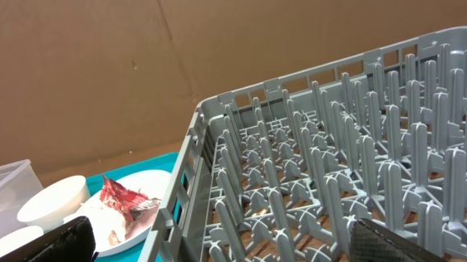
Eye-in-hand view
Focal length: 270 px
Checking alignment with the white-pinkish plate seen at (x=150, y=180): does the arm go left or right?
left

How far forward is the white-pinkish plate seen at (x=150, y=180), measured from the fingertips along where the gripper points? Measure in cm. Round it.
34

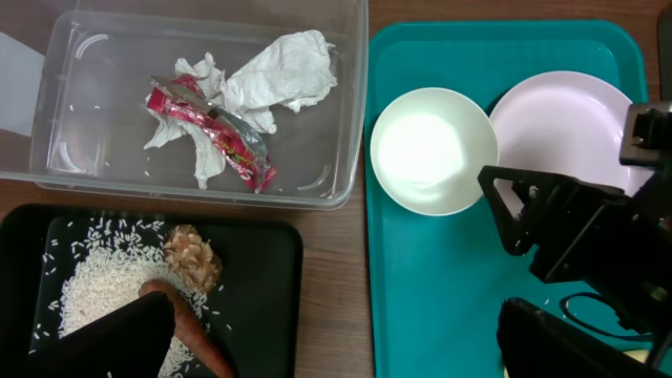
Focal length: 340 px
Checking alignment with the black tray seen at (x=257, y=246): does the arm go left or right?
left

How far forward is the black tray seen at (x=257, y=246), measured from the fingertips along where the gripper points? Measure in cm. Round it.
21

